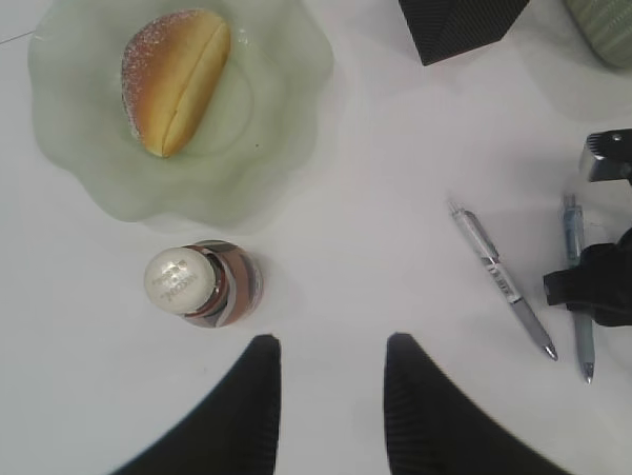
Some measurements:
- Along the approach vector, what's the offset from the TCP to the bottle at column 208, row 281 in centimeters? Just the number.
= 12.7
- i need the depth for the blue-barrelled pen at column 572, row 216
Answer in centimeters. Just the number.
= 41.7
- How far do the fingertips need to slide left or right to match up with the bottle at column 208, row 281 in centimeters?
= 5.9 left
- Is the blue-barrelled pen at column 572, row 216 located at the right of the gripper, in this picture? (yes/no)
= Yes.
